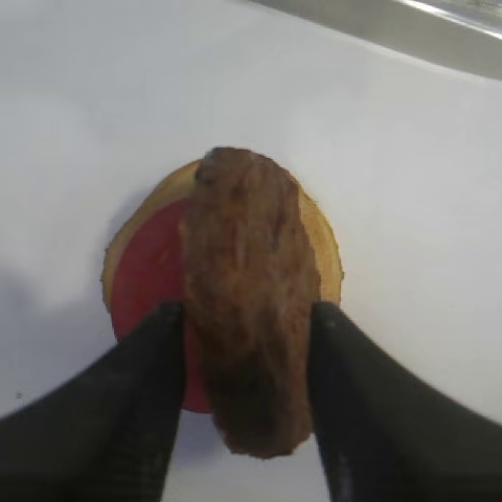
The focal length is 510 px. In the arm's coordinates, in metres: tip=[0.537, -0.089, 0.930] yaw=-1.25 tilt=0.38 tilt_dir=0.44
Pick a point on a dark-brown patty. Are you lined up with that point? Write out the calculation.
Dark-brown patty: pixel (250, 304)
Where the gripper would land: (248, 339)
Offset right in the image ≈ 0.001 m
Offset up in the image ≈ 0.010 m
Image right, in the arm's axes = (cos(yaw), sin(yaw)) = (cos(-1.25), sin(-1.25)) = (0.315, -0.949)
Image up, in the arm's axes = (-sin(yaw), cos(yaw)) = (0.949, 0.315)
Move = offset right · image right + offset up · image up = 0.001 · (0.315, -0.949) + 0.010 · (0.949, 0.315) = (0.010, 0.002) m
Target = tip + move = (0.537, -0.089) + (0.010, 0.002) = (0.547, -0.087) m
Length of the move = √(0.010² + 0.002²) = 0.010 m
Lined up (within 0.02 m)? 0.010 < 0.02, so yes
